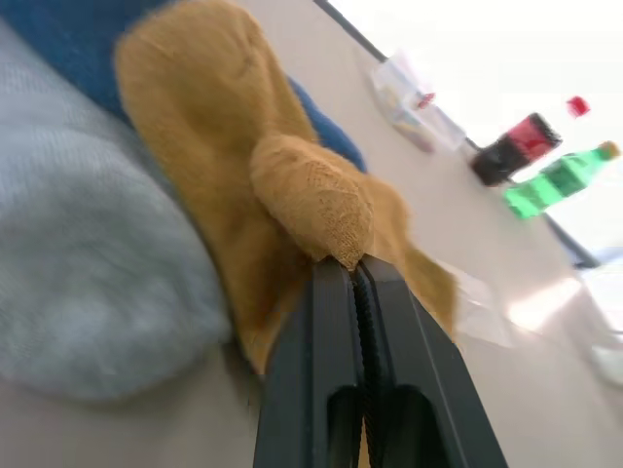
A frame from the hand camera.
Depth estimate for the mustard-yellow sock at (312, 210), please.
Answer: 0.097 meters, roughly.
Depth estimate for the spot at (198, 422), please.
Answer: 0.104 meters, roughly.
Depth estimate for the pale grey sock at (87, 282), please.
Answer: 0.090 meters, roughly.
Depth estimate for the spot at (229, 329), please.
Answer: 0.116 meters, roughly.
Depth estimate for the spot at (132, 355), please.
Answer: 0.092 meters, roughly.
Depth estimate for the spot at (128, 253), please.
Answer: 0.098 meters, roughly.
